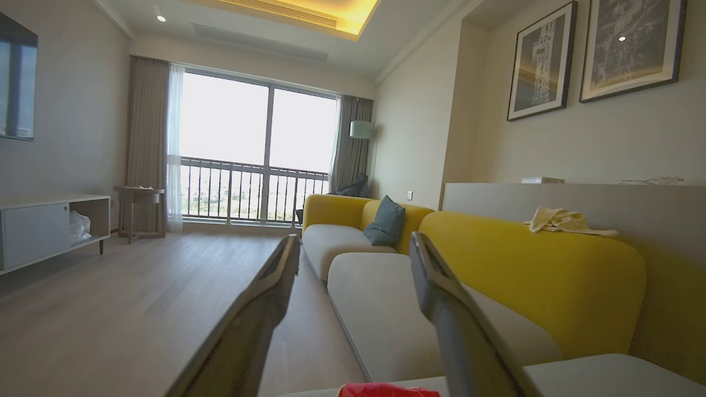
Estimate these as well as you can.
Input: How far does the spot at (384, 41) lie from the point of view of this shot (m)? No need to be exact.
Output: 2.7 meters
Input: Checking: how far is the spot at (273, 134) from the spot at (64, 86) (m)? No need to be exact.
Output: 1.9 meters
Input: Estimate the distance between the camera and the spot at (213, 88). In m, please. No need to be exact.
Output: 3.3 meters
Input: Estimate the camera's range to the spot at (273, 134). In m, please. No need to be exact.
Output: 3.5 meters
Input: Is the spot at (383, 154) nearer to the camera than the spot at (358, 234), or the other way round?
Output: the spot at (358, 234)
Input: Work out how far the spot at (470, 227) is from the camera's viewpoint. In m, please. No need to be exact.
Output: 1.3 meters
